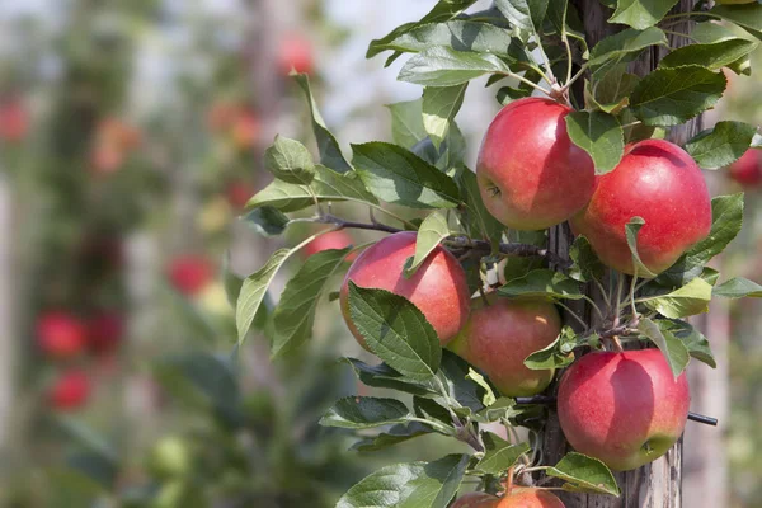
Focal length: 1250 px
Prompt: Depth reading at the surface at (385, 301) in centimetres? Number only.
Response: 67.1

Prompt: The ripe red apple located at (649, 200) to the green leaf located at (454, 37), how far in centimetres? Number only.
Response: 14.0

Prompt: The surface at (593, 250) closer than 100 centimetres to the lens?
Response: yes

